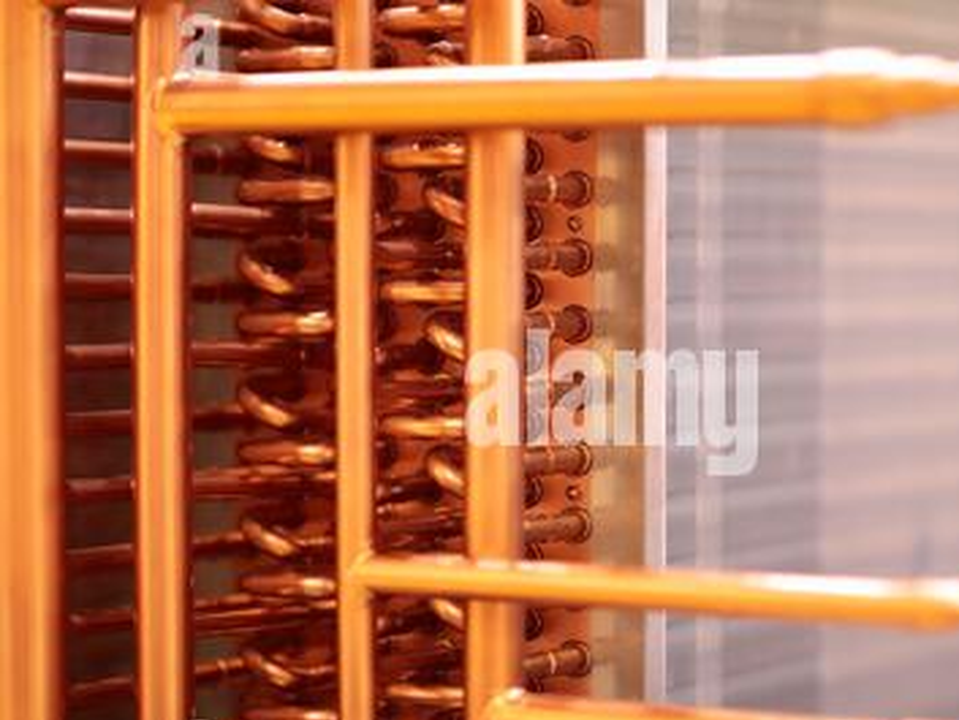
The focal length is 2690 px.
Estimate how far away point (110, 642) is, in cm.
129.8
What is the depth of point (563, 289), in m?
1.257
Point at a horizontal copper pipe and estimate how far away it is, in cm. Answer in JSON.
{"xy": [207, 484], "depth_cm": 123.5}
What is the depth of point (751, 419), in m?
1.438
